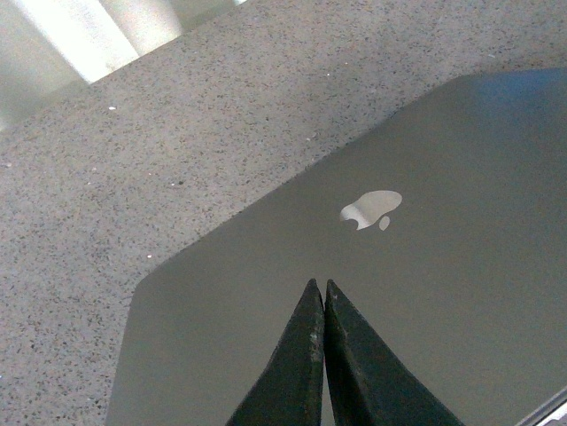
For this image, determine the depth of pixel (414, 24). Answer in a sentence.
The camera is separated from pixel (414, 24) by 33.4 centimetres.

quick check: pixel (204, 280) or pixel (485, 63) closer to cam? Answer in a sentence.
Pixel (204, 280) and pixel (485, 63) differ in depth, and the closer of them is pixel (204, 280).

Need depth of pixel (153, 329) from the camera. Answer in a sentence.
Pixel (153, 329) has a depth from the camera of 25.0 centimetres.

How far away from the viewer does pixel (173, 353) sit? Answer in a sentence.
Looking through the camera, pixel (173, 353) is about 24.2 centimetres away.

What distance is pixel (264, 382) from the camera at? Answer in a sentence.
Pixel (264, 382) sits 6.3 centimetres from the camera.

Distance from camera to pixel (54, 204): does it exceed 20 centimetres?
Yes.

